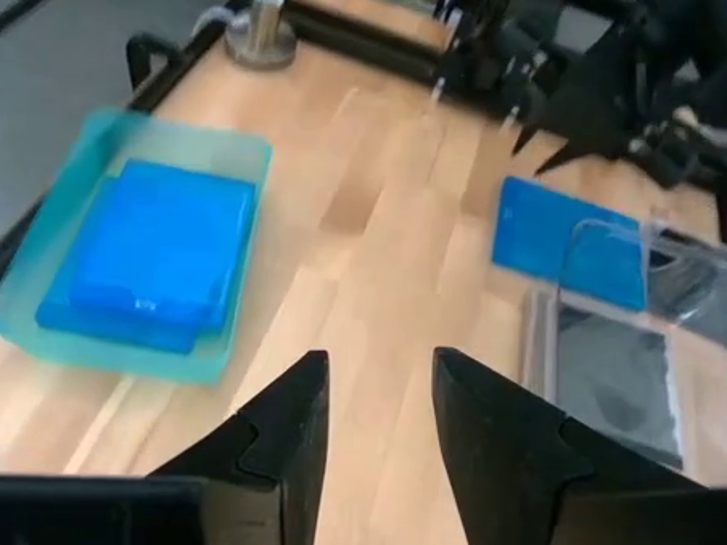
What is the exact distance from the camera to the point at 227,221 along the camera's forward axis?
0.507m

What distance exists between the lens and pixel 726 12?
337 millimetres

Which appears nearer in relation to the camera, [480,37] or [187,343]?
[187,343]

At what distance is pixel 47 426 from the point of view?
1.293 feet

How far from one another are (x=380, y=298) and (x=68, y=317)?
0.295 metres

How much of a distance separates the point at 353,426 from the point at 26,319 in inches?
11.78

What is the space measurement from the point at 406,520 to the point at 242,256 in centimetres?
27.5

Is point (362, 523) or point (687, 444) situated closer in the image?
point (362, 523)

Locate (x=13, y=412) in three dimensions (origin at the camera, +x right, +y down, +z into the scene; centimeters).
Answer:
(-28.3, 11.3, 39.2)

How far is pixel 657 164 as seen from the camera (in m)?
0.440

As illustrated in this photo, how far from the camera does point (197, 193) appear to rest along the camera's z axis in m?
0.516

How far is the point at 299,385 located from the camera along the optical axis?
0.085 metres

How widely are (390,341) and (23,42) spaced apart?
83.30 inches

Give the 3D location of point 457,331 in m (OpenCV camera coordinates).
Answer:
(0.094, 0.061, 0.542)

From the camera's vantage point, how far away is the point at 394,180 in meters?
0.645

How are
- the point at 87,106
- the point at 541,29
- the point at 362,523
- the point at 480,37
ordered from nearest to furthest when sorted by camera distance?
the point at 362,523, the point at 541,29, the point at 480,37, the point at 87,106

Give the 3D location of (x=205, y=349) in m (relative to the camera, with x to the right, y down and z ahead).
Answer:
(-0.144, 0.070, 0.459)

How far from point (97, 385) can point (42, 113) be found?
66.30 inches

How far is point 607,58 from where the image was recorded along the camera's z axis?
15.58 inches

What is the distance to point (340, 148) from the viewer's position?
0.655 metres

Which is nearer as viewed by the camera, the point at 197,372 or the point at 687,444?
the point at 197,372

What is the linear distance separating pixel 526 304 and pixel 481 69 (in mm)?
341

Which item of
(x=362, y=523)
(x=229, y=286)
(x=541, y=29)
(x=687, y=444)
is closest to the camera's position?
(x=362, y=523)
